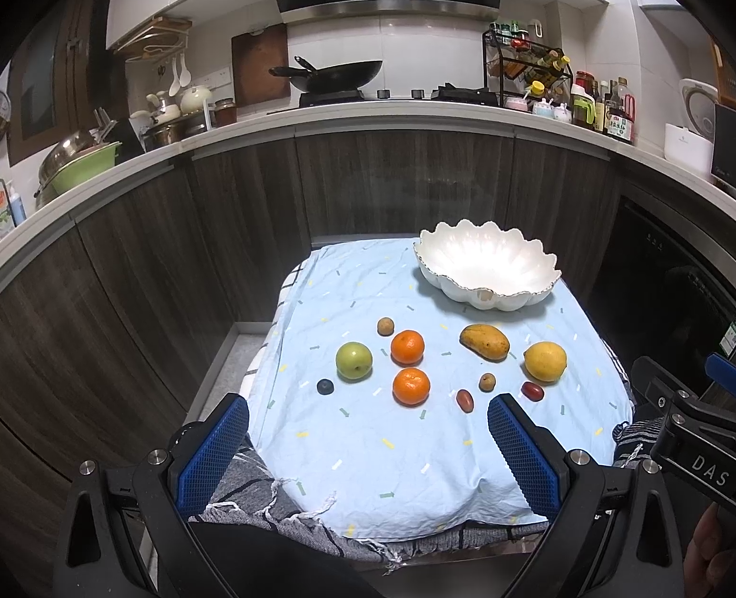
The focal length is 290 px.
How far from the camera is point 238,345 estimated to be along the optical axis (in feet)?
3.590

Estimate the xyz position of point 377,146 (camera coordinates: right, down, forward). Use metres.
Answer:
(0.025, -0.398, 0.690)

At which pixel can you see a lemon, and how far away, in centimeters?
[545, 361], 32.4 centimeters

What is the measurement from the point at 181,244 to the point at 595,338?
1055 millimetres

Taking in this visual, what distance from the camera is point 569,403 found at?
30.4 centimetres

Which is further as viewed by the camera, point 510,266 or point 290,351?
point 510,266

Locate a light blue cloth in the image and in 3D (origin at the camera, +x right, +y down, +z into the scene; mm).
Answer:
(362, 445), at (-6, 163, 298)

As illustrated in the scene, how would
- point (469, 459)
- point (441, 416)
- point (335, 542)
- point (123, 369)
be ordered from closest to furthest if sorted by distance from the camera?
point (335, 542)
point (469, 459)
point (441, 416)
point (123, 369)

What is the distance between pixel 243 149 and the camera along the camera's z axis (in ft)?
2.293

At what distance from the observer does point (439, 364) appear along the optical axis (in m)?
0.390

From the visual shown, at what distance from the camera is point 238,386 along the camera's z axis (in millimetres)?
939

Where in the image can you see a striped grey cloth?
(258,493)

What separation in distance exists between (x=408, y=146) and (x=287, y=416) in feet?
2.234

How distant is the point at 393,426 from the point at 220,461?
0.268m

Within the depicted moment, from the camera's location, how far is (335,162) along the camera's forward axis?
2.371 ft

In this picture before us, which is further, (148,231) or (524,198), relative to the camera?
(524,198)

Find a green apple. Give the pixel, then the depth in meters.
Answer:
[353, 361], 0.359 meters

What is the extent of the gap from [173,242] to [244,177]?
28.4 cm

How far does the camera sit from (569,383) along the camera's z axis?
1.081 ft

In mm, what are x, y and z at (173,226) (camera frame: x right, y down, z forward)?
(-575, -221, 710)

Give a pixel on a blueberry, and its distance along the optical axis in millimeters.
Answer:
[325,386], 359 millimeters

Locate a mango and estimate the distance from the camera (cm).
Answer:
(485,342), 38.2 cm

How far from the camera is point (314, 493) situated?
24.9cm
